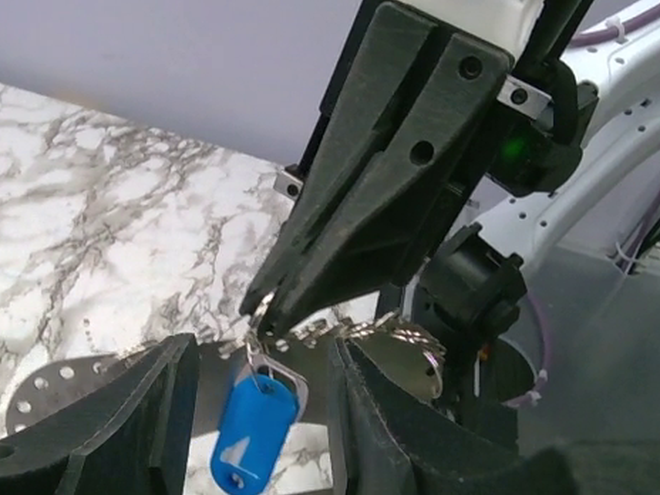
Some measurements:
Q1. How much space is there between your fingertips and the blue key at pixel (x=259, y=411)? Reply in plain English.
A1. Measured at the fingertips, my distance to the blue key at pixel (x=259, y=411) is 3.7 centimeters.

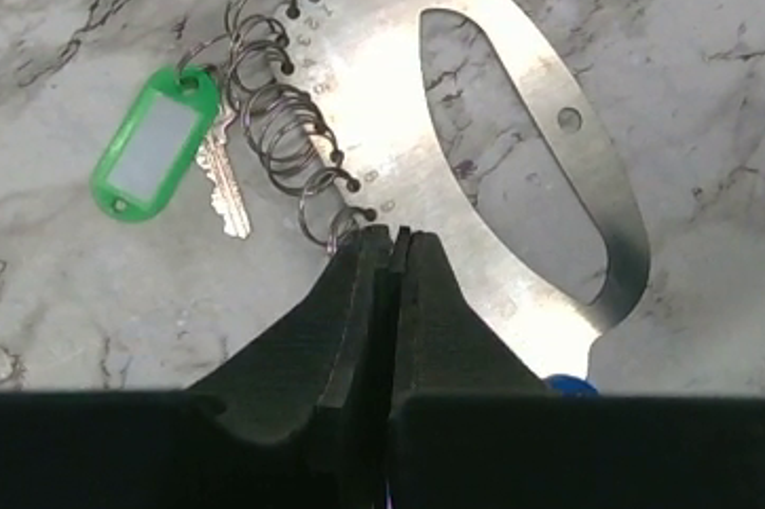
Q2. How much space is there between your fingertips and the green-tagged key at pixel (x=153, y=151)? Reply in plain English.
A2. Measured at the fingertips, my distance to the green-tagged key at pixel (x=153, y=151) is 12.0 centimeters.

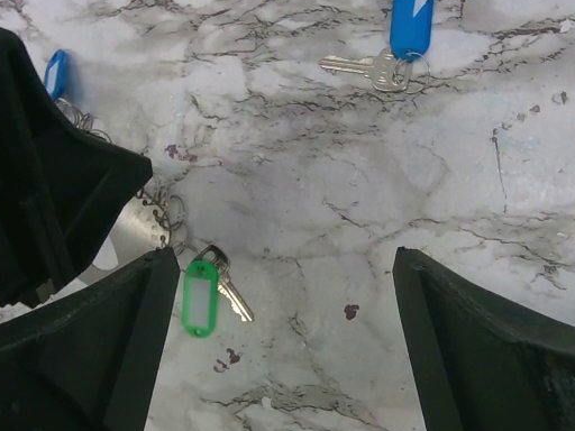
Q3. How much space is there between your fingertips and the blue key at pixel (x=412, y=15)? Reply in plain English.
A3. Measured at the fingertips, my distance to the blue key at pixel (x=412, y=15) is 16.6 centimeters.

